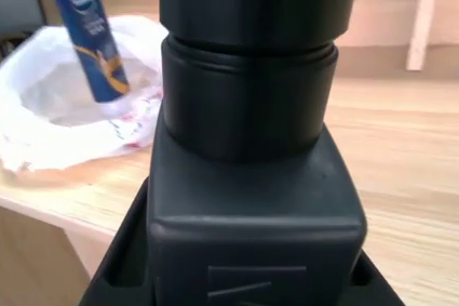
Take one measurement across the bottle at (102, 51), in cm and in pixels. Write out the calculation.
Real size ≈ 5.4 cm
Opposite edges: (80, 61), (116, 46)
Size in pixels = √((116 − 80)² + (61 − 46)²) = 39 px
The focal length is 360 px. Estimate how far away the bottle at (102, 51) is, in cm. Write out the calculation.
Depth = focal length × real size / size in pixels = 360 × 5.4 / 39 = 49.8 cm
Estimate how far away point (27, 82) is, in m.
0.50
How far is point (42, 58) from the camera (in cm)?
51.6
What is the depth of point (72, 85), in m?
0.57
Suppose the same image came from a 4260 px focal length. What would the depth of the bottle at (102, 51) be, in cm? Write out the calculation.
Depth = focal length × real size / size in pixels = 4260 × 5.4 / 39 = 589.8 cm
